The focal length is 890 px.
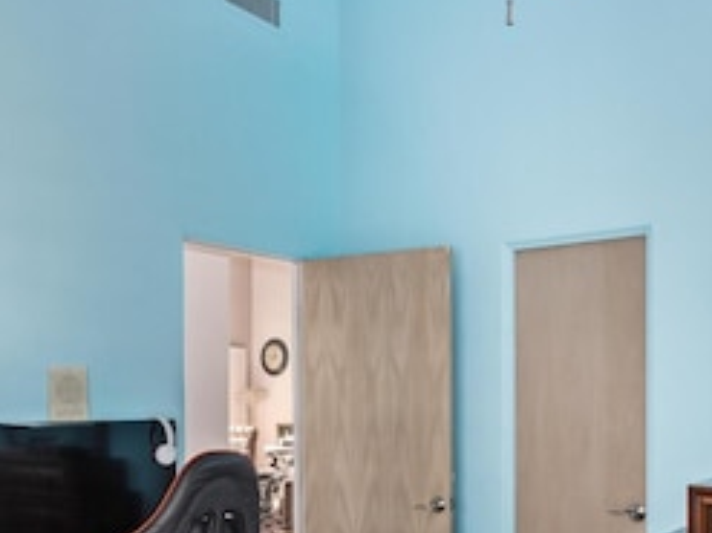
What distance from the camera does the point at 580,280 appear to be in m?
3.70

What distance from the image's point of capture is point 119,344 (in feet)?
11.0

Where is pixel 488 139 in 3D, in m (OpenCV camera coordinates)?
(0.58, -0.53, 3.97)

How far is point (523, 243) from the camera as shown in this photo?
382 cm

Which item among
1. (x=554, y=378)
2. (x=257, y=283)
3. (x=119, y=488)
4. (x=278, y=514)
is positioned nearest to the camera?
(x=119, y=488)

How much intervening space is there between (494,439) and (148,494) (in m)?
1.49

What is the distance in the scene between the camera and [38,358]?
309 centimetres

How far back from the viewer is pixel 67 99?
3.32 metres

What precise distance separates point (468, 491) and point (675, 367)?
3.50ft

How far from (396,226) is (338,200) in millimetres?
391

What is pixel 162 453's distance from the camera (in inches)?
129

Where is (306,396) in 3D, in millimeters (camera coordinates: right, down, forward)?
(-235, 634, 4220)

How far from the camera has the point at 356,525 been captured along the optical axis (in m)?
3.99

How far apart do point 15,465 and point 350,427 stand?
1.67m

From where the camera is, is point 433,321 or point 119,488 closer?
point 119,488

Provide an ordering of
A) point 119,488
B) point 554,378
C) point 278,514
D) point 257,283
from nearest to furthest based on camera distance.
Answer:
point 119,488
point 554,378
point 278,514
point 257,283

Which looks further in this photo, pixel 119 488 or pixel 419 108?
pixel 419 108

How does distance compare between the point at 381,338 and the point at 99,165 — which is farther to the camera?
the point at 381,338

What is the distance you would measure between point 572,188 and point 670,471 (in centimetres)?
120

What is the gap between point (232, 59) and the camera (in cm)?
400

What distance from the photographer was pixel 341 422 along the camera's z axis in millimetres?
4112

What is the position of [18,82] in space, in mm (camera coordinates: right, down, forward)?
(-1153, -612, 3171)

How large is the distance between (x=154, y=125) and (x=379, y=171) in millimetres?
1160
